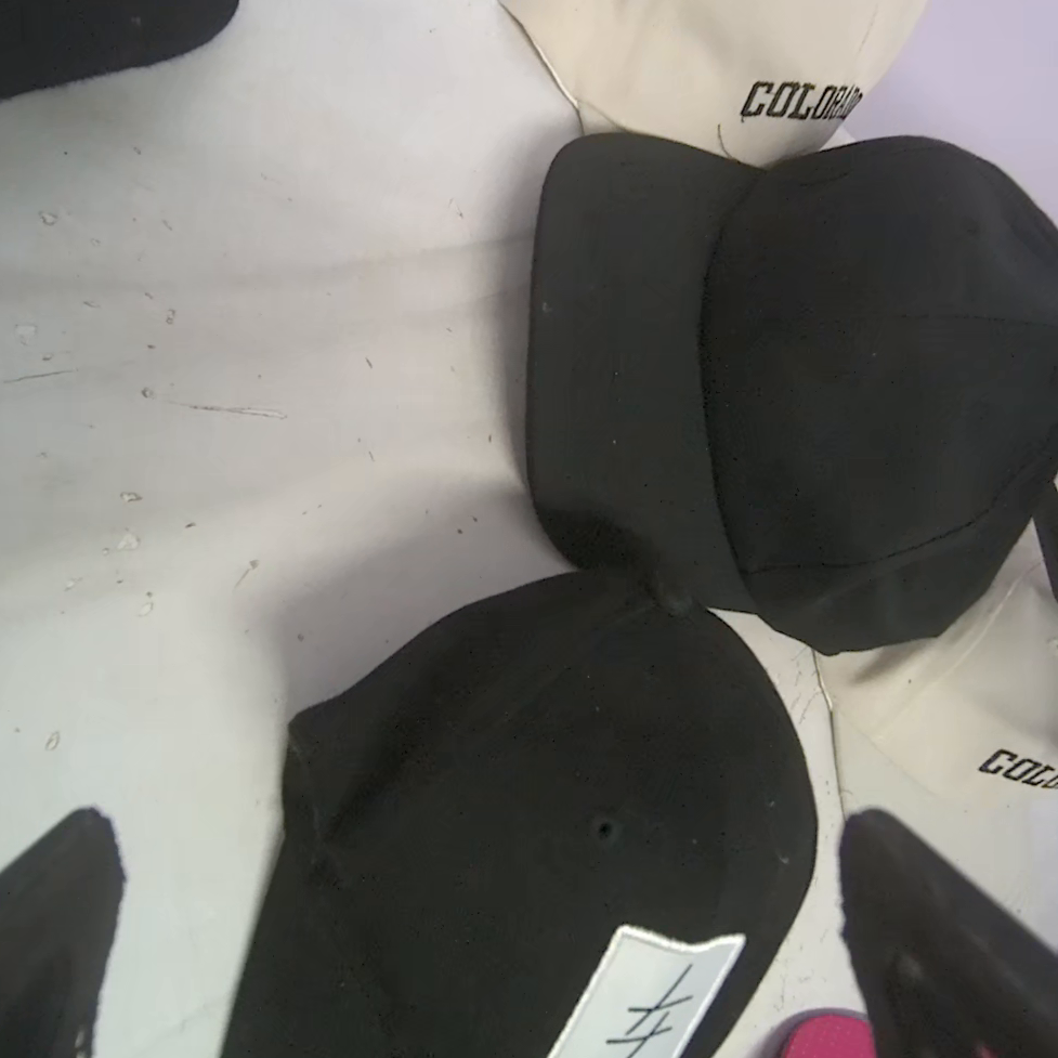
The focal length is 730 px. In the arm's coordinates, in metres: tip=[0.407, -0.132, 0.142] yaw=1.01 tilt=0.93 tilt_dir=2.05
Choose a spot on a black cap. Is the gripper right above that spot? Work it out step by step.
Black cap: at (810, 369)
Spot straight below the gripper: (228, 763)
Error right in the picture ≈ 0.166 m
Error up in the picture ≈ 0.115 m
Picture right, in the arm's axes = (cos(yaw), sin(yaw)) = (cos(1.01), sin(1.01)) = (0.532, 0.847)
Picture up, in the arm's axes = (-sin(yaw), cos(yaw)) = (-0.847, 0.532)
Move = error right · picture right + error up · picture up = 0.166 · (0.532, 0.847) + 0.115 · (-0.847, 0.532) = (-0.009, 0.202) m
Target = tip + move = (0.407, -0.132) + (-0.009, 0.202) = (0.398, 0.070) m
Length of the move = √((-0.009)² + 0.202²) = 0.202 m
Lined up (within 0.02 m)? 0.202 ≥ 0.02, so no
